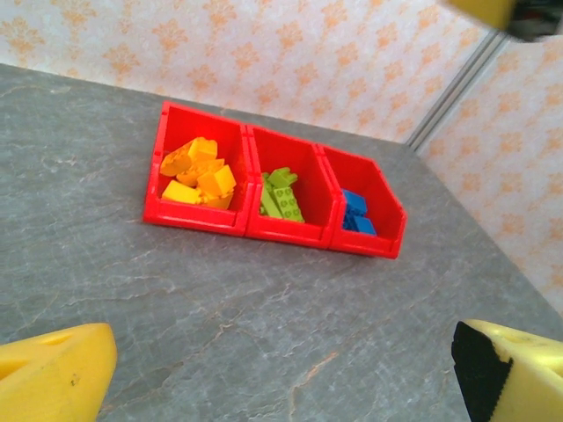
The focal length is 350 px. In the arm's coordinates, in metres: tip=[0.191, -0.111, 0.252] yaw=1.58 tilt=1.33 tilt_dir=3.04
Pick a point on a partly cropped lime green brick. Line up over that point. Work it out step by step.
Partly cropped lime green brick: at (286, 201)
Where the gripper would land: below the picture
Offset right in the picture ≈ 0.096 m
Offset up in the picture ≈ 0.330 m
Picture right, in the arm's axes = (cos(yaw), sin(yaw)) = (cos(1.58), sin(1.58)) = (-0.009, 1.000)
Picture up, in the arm's axes = (-sin(yaw), cos(yaw)) = (-1.000, -0.009)
Move = offset right × picture right + offset up × picture up = 0.096 × (-0.009, 1.000) + 0.330 × (-1.000, -0.009) = (-0.331, 0.093) m
Target = tip + move = (0.191, -0.111) + (-0.331, 0.093) = (-0.140, -0.018) m
Distance to move = √((-0.331)² + 0.093²) = 0.344 m
Lined up to begin with (within 0.02 m)? 0.344 ≥ 0.02, so no
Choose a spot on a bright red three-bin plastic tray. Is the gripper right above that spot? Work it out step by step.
Bright red three-bin plastic tray: at (249, 140)
Where the gripper would land: below the picture
Offset right in the picture ≈ 0.022 m
Offset up in the picture ≈ 0.385 m
Picture right, in the arm's axes = (cos(yaw), sin(yaw)) = (cos(1.58), sin(1.58)) = (-0.009, 1.000)
Picture up, in the arm's axes = (-sin(yaw), cos(yaw)) = (-1.000, -0.009)
Move = offset right × picture right + offset up × picture up = 0.022 × (-0.009, 1.000) + 0.385 × (-1.000, -0.009) = (-0.385, 0.019) m
Target = tip + move = (0.191, -0.111) + (-0.385, 0.019) = (-0.194, -0.092) m
Distance to move = √((-0.385)² + 0.019²) = 0.385 m
Lined up (within 0.02 m)? 0.385 ≥ 0.02, so no
